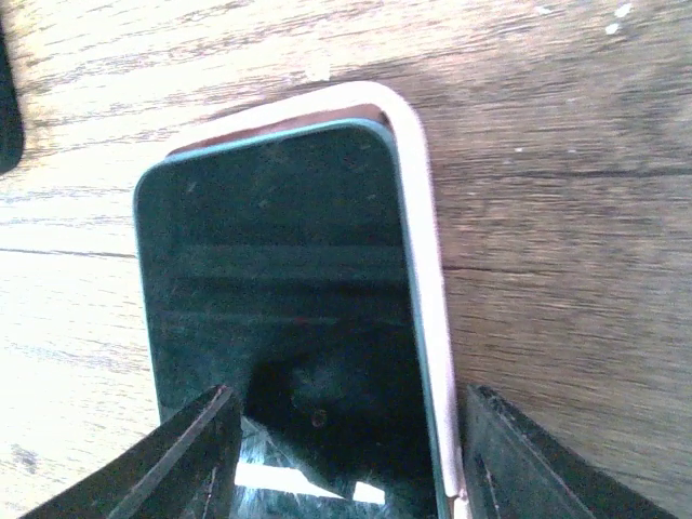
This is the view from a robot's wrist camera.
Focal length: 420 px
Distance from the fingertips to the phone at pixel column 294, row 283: 3.2 cm.
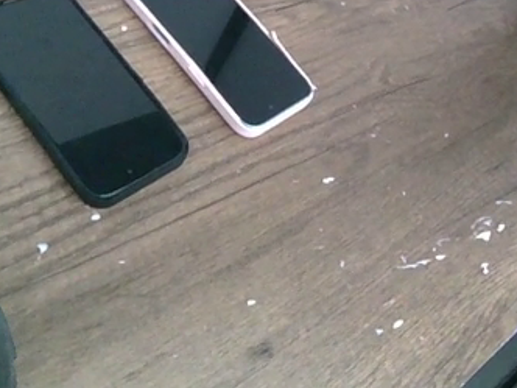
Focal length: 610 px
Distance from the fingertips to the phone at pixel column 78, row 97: 30.8 cm.
